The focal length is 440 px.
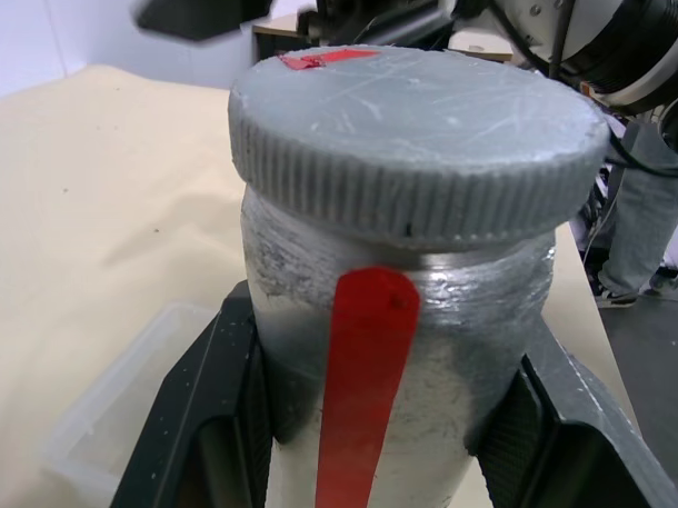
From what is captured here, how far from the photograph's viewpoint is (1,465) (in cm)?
20.1

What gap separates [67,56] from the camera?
26.29 inches

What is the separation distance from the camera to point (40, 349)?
10.31 inches

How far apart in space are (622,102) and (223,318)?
0.910 ft

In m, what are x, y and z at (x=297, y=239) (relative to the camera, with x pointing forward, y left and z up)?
(0.055, 0.005, 0.002)

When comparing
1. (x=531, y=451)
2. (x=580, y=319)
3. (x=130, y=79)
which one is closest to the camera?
(x=531, y=451)

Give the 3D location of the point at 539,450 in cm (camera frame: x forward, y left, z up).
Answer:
(6.1, -2.8, -2.8)

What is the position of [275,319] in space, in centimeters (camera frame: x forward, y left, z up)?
(6.2, 0.9, -0.9)

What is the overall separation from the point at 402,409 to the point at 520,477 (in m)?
0.022

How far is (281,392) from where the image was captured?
6.8 cm

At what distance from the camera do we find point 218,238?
36.2 cm

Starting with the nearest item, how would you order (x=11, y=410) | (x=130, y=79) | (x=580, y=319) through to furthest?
1. (x=11, y=410)
2. (x=580, y=319)
3. (x=130, y=79)

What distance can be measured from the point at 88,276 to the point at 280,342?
0.312m

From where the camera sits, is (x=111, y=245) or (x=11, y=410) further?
(x=111, y=245)

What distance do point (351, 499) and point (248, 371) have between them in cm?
3.0

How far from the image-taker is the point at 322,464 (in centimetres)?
7.0

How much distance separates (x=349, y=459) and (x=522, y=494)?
0.026m

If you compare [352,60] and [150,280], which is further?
[150,280]

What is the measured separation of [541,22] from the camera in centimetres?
23.1

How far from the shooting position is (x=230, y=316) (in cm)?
7.2

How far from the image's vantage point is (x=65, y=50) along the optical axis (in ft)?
2.171

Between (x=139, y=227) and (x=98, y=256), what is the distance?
1.74 inches
